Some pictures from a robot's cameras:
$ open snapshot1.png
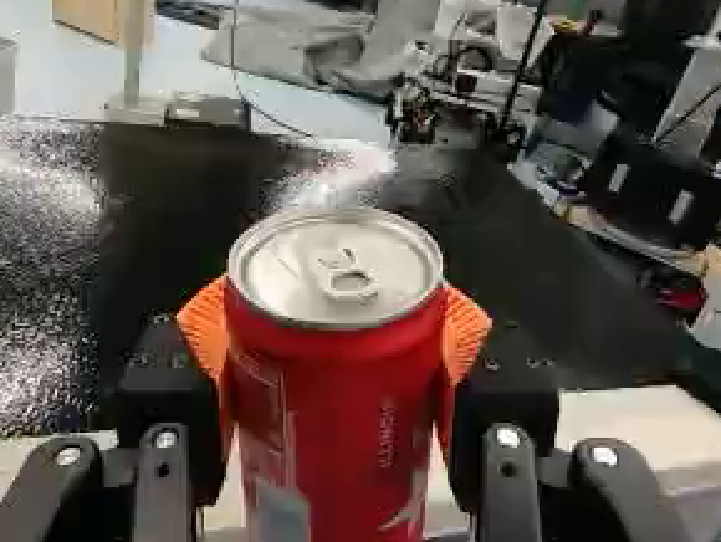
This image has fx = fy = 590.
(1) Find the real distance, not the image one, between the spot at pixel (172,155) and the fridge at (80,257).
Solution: 0.16 metres
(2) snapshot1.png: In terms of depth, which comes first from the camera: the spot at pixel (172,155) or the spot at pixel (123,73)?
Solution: the spot at pixel (172,155)
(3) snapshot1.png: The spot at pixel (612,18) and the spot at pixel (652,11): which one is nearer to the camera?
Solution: the spot at pixel (652,11)
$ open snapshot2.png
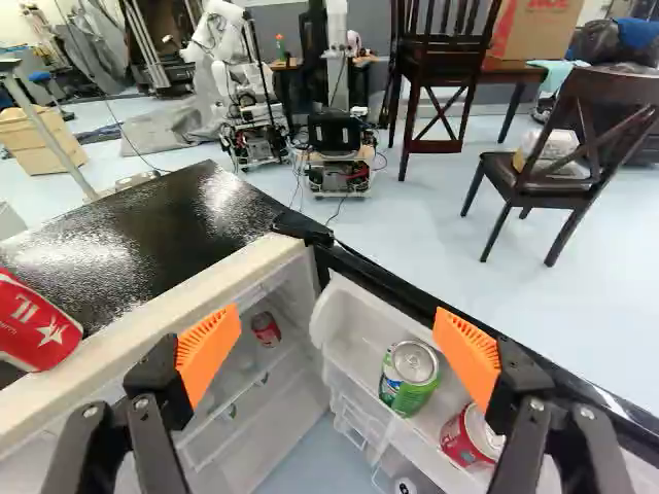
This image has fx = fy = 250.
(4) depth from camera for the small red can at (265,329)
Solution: 0.61 metres
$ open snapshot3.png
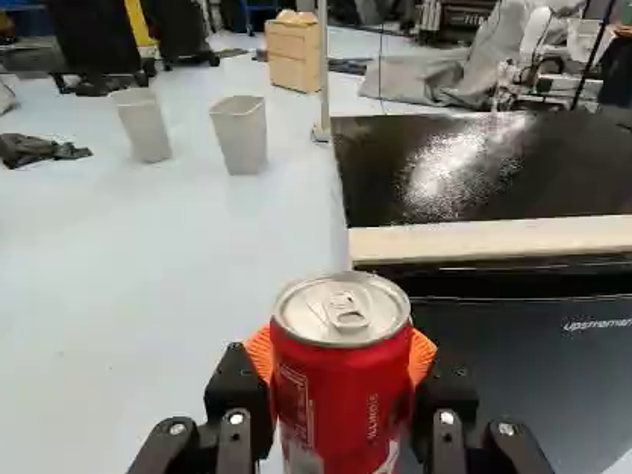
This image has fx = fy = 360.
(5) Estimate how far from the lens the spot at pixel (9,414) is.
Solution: 1.05 metres
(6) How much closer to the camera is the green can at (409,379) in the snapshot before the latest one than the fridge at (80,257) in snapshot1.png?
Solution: 0.08 metres
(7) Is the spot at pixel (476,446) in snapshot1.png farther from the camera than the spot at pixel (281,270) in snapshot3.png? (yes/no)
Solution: no
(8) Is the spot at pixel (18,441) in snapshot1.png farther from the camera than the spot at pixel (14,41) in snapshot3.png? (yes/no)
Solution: no
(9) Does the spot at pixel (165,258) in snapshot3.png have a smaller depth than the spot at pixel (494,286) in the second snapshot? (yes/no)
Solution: no
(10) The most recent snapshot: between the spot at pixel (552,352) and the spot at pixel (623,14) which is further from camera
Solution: the spot at pixel (623,14)
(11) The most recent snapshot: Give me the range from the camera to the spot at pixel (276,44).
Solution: 3.49 metres
